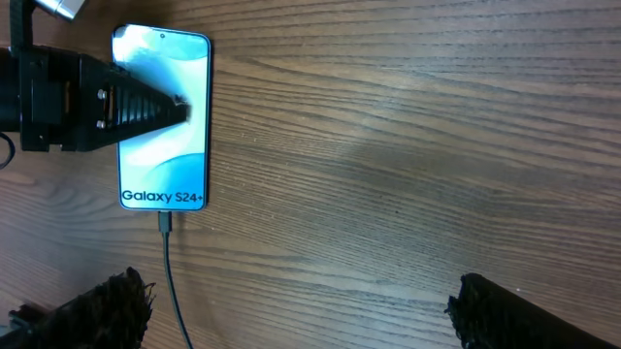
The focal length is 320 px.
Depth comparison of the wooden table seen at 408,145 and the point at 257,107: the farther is the point at 257,107.
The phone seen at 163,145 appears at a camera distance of 28.6 cm.
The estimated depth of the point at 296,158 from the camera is 26.2 cm.
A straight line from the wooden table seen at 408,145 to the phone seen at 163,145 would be 21.3 cm long.
